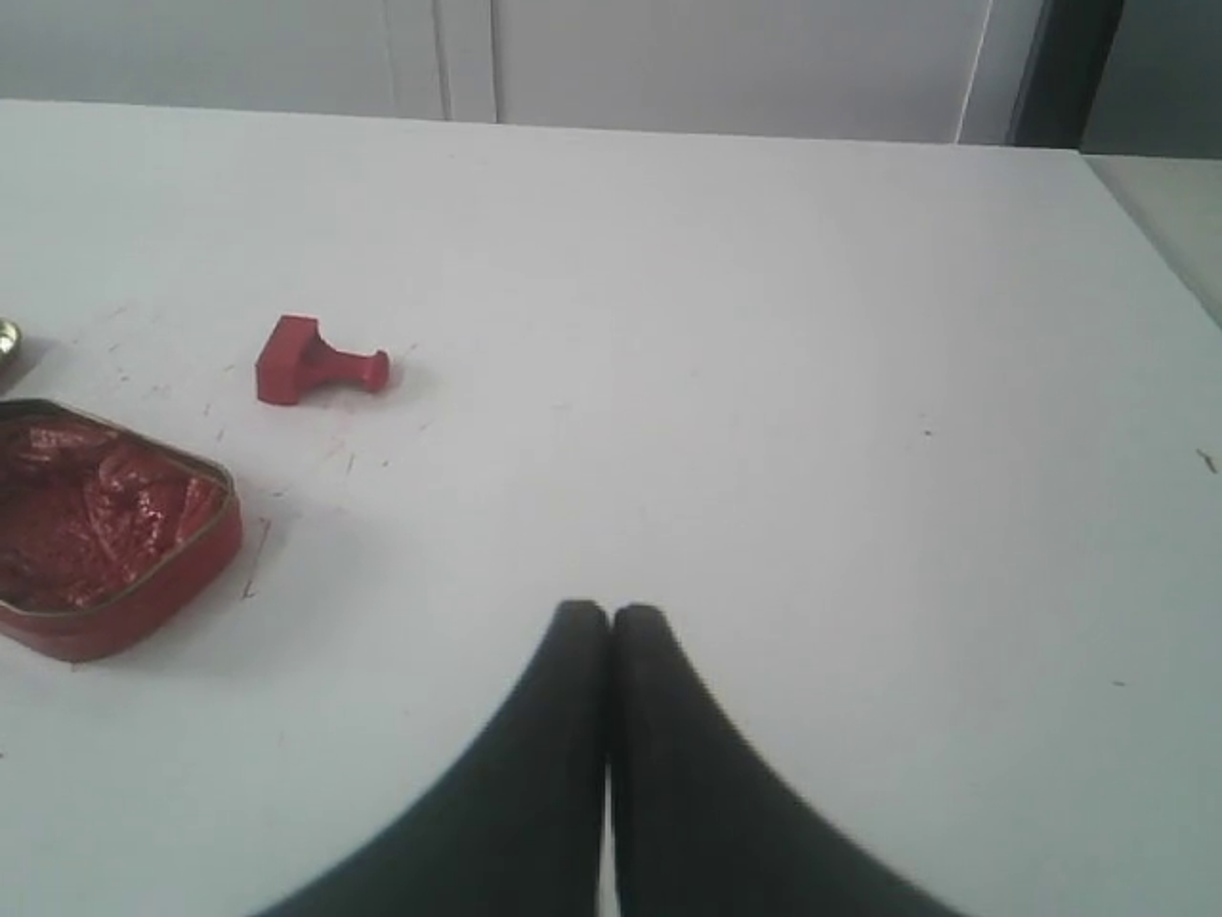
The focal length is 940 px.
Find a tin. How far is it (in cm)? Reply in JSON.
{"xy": [105, 530], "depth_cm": 34.2}
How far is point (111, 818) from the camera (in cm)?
27.0
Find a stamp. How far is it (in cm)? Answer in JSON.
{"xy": [316, 362], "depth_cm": 43.2}
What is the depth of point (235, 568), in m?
0.347
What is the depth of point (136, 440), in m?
0.366
